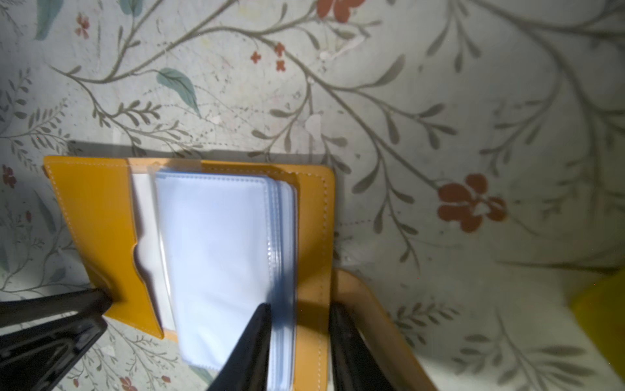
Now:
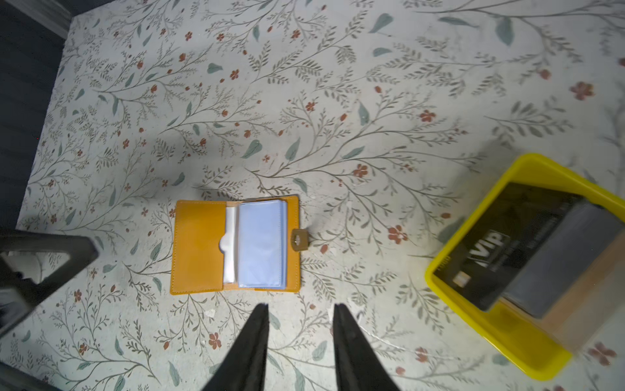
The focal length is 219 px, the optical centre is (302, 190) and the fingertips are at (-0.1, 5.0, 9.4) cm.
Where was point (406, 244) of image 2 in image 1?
[498, 231]
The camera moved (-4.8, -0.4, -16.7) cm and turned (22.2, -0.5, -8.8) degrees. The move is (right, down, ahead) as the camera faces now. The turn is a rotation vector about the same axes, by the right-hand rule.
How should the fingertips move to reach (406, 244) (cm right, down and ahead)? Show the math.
In image 1: (498, 231)
Lens distortion: small
Corrected for the turn = (498, 231) rotated by (-22.2, 0.5, 8.8) degrees = (525, 371)
Parallax in y = 371 - 244 = 127 px
Pixels from centre = 371 - 190 = 181 px
Depth = (focal length * move down - pixels from centre * move ahead) / parallax = (219 * (-0.4) - 181 * (-16.7)) / 127 = (-87.6 - (-3022.7)) / 127 = 2935.1 / 127 = 23.1 cm
Right of the camera ~ 11.0 cm
Down from the camera ~ 5.3 cm
Offset = (right, down, depth) - fingertips = (11.0, 5.3, 23.1) - (-0.1, 5.0, 9.4) = (11.1, 0.3, 13.7) cm
Would closing now pinch that exact spot? no
